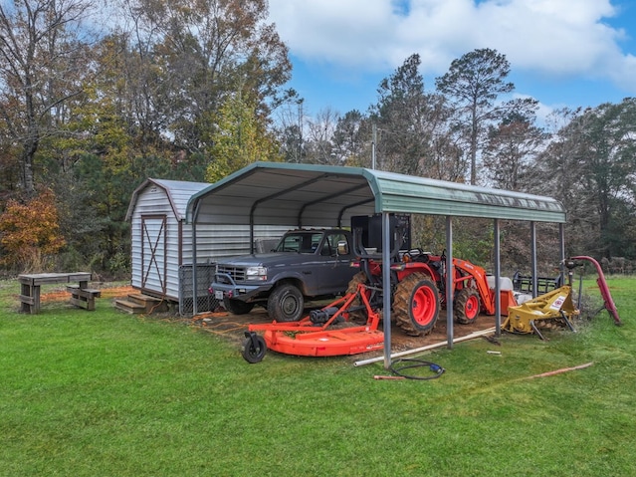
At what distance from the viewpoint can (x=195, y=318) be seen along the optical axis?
8964 millimetres

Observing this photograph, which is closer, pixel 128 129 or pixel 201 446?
pixel 201 446

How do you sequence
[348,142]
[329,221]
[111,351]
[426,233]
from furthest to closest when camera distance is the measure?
[348,142]
[426,233]
[329,221]
[111,351]

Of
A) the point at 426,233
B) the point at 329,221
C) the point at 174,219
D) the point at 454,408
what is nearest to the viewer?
the point at 454,408

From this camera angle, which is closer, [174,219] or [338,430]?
[338,430]

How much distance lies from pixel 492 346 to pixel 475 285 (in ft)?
6.56

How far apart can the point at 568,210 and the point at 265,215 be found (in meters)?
21.0

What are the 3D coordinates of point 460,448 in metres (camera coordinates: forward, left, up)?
(3.49, -1.11, -1.64)

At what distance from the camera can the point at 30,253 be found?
1679cm

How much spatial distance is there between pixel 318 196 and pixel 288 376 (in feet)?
18.3

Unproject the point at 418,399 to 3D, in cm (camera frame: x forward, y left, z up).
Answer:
(450, -101, -162)

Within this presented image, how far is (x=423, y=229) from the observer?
1679 centimetres

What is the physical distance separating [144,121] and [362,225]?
21.3m

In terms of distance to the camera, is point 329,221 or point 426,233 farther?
point 426,233

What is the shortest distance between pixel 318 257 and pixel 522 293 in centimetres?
419

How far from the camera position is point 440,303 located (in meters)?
7.86

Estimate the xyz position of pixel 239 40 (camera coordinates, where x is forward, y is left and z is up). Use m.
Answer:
(29.19, 5.12, 12.89)

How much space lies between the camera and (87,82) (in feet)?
76.9

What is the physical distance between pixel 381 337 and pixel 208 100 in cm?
2478

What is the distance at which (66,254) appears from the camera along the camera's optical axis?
675 inches

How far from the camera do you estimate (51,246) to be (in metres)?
17.4

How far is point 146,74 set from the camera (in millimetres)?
25307

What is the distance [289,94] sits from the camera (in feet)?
101
